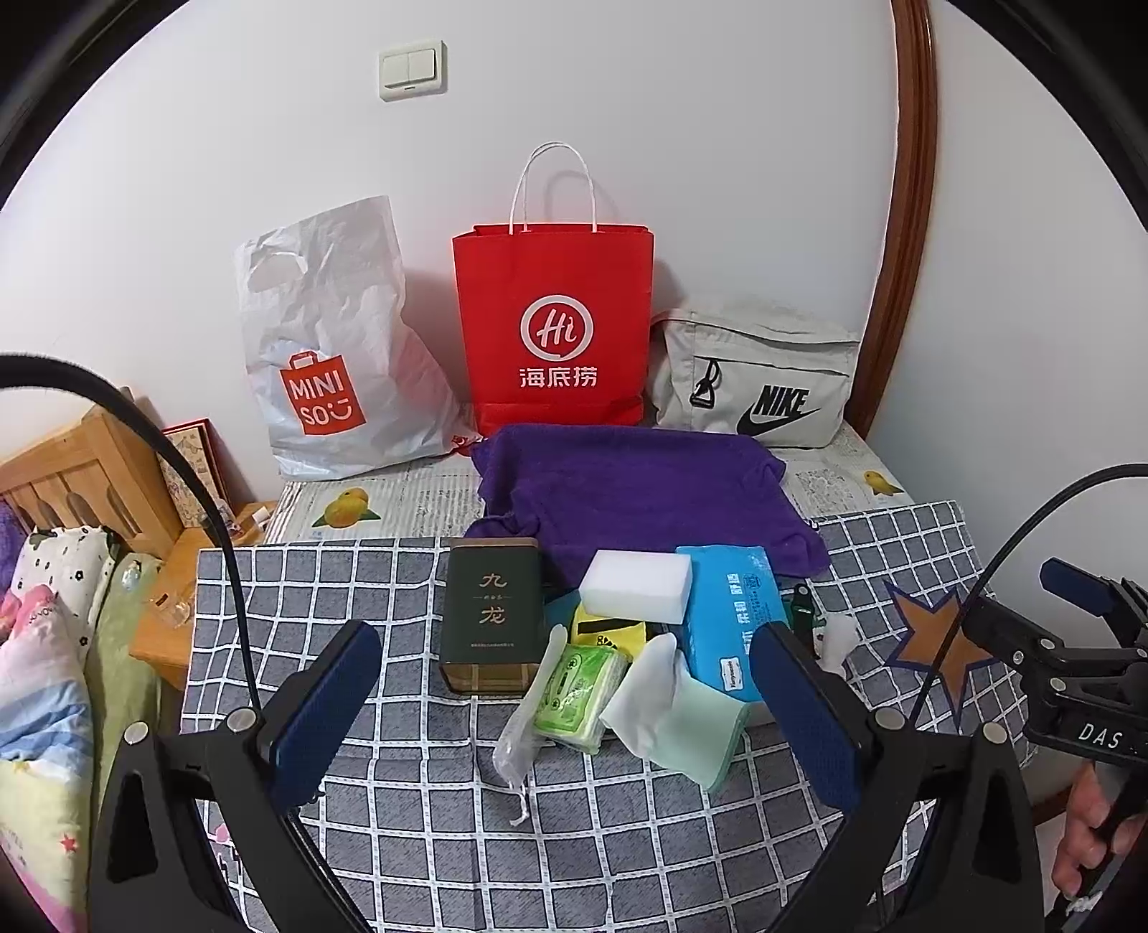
Can you tell how far the white sponge at pixel (x=636, y=583) is from the camera? Answer in a sentence.
The depth at the white sponge at pixel (x=636, y=583) is 32.7 cm.

Is the white sponge at pixel (x=636, y=583) small enough across to fit a 9.7 cm opening?
Yep

The checked cloth at pixel (x=610, y=826) or the white Miniso bag at pixel (x=329, y=352), farther from camera? Answer in a sentence.
Between the checked cloth at pixel (x=610, y=826) and the white Miniso bag at pixel (x=329, y=352), the one lying at greater depth is the white Miniso bag.

How far should the jaws open to grab the dark green tin at pixel (x=491, y=611)? Answer in a sentence.
Width-wise, the dark green tin at pixel (x=491, y=611) comes in at 7.5 cm.

Which has more distance from the camera: the grey Nike bag at pixel (x=761, y=381) or the pale green cloth at pixel (x=679, y=718)? Answer in a sentence.
In this photo, of the pale green cloth at pixel (x=679, y=718) and the grey Nike bag at pixel (x=761, y=381), the more distant one is the grey Nike bag.

Between the green wet-wipe pack at pixel (x=578, y=693) and the red paper bag at pixel (x=555, y=331), which is nearer the lens? Answer in a sentence.
For the red paper bag at pixel (x=555, y=331) versus the green wet-wipe pack at pixel (x=578, y=693), closer to the camera is the green wet-wipe pack.

